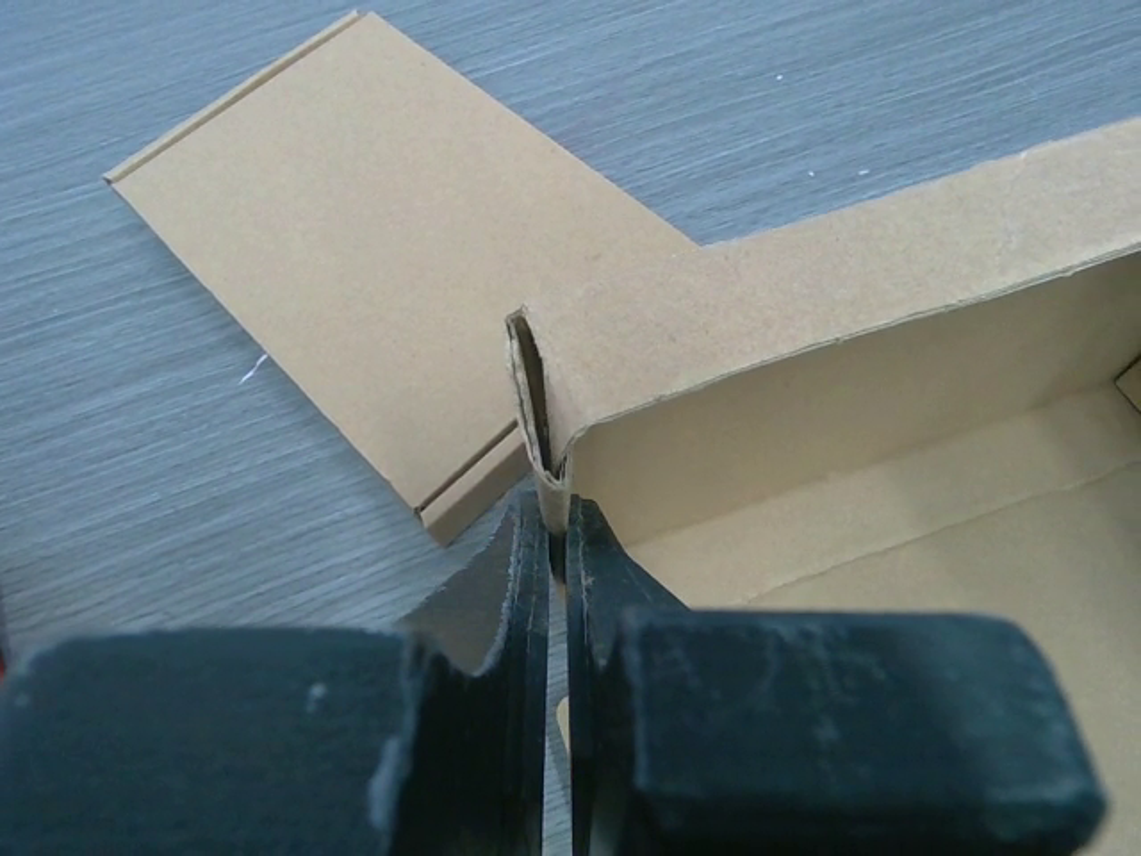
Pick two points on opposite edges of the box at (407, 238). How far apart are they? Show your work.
True size ≈ 13.0 cm
Opposite edges: (276, 361), (530, 126)
Apparent size = sqrt((530 - 276)^2 + (361 - 126)^2) = 346 px
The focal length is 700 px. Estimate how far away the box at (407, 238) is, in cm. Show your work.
Distance = focal length * true size / apparent size = 700 * 13.0 / 346 = 26.3 cm
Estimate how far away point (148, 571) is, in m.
0.239
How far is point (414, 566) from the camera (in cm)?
23.4
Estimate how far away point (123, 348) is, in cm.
27.7
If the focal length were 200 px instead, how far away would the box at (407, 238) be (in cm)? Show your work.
Distance = focal length * true size / apparent size = 200 * 13.0 / 346 = 7.5 cm
